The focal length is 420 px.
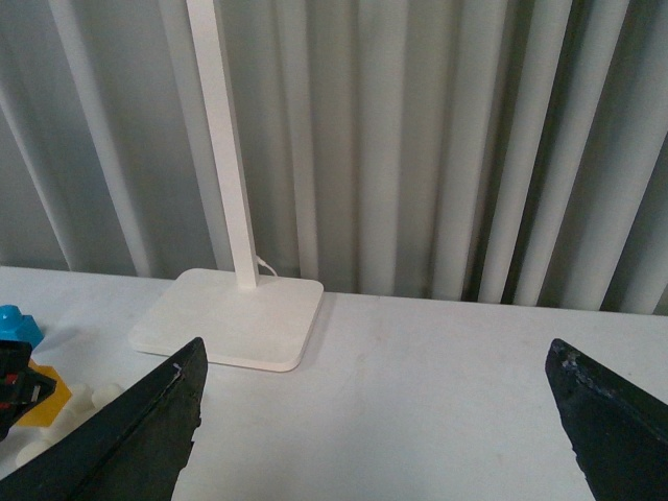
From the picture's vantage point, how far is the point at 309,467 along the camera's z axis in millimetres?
364

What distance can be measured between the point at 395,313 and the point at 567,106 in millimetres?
312

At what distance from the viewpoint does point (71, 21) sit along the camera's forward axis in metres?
0.489

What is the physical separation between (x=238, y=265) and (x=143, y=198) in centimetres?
21.3

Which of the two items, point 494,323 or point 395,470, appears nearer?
point 395,470

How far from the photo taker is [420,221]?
0.583 meters

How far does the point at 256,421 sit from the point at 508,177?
15.40 inches

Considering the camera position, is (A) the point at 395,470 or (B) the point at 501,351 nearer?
(A) the point at 395,470

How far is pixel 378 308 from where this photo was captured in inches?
22.37

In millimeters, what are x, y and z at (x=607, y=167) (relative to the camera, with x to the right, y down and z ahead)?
(315, -102, 475)

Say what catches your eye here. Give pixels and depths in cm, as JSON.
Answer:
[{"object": "lamp stand", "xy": [231, 317], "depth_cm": 52.2}]

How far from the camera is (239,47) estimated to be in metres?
0.505

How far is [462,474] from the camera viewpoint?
35.4 centimetres

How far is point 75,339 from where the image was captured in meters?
0.516

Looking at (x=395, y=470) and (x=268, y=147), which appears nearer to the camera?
(x=395, y=470)

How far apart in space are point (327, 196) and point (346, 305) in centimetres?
15.3

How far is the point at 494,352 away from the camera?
19.21 inches

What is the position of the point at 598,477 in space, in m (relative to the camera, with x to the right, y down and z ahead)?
(0.053, 0.044, 0.082)
